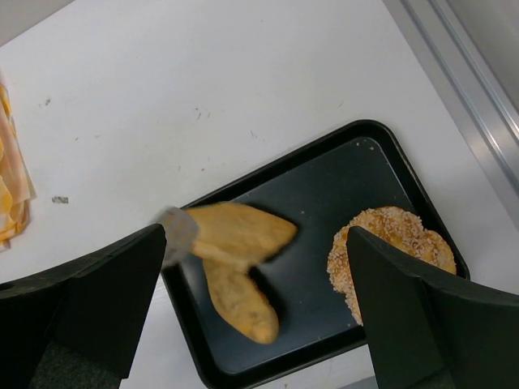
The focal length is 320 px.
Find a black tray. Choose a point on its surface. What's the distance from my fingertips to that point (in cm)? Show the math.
Where the fingertips would meet: pixel (254, 233), depth ≈ 14.9 cm
Black tray: pixel (355, 169), depth ≈ 40.2 cm
Forward = object depth - fingertip depth = 40.2 - 14.9 = 25.3 cm
Right of the fingertips ≈ 11.8 cm
Down from the fingertips ≈ -4.7 cm
Straight-line distance = √(forward² + right² + down²) = √(25.3² + 11.8² + (-4.7)²) = 28.3 cm
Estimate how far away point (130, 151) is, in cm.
47.3
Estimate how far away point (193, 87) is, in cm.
46.3
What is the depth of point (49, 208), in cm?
49.2
